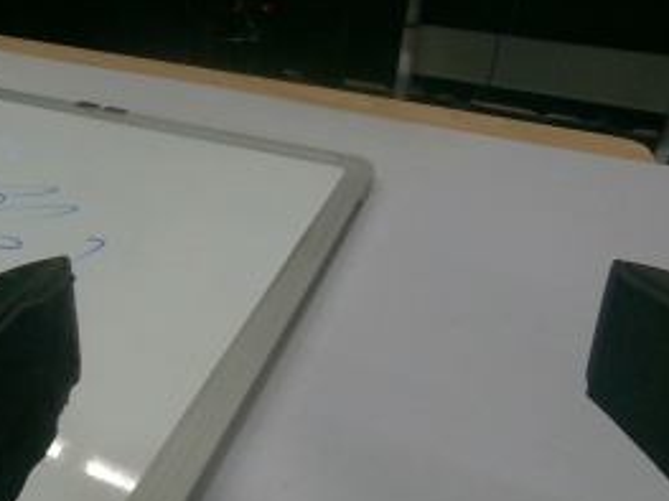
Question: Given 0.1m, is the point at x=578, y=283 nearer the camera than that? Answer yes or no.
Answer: No.

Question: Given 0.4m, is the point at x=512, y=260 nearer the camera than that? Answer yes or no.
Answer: Yes.

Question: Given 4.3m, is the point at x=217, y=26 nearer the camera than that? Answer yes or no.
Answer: Yes.

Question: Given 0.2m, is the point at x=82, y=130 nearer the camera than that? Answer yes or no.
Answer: No.

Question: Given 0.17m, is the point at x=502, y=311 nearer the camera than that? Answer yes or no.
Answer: No.

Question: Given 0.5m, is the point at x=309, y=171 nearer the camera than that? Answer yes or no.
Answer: Yes.

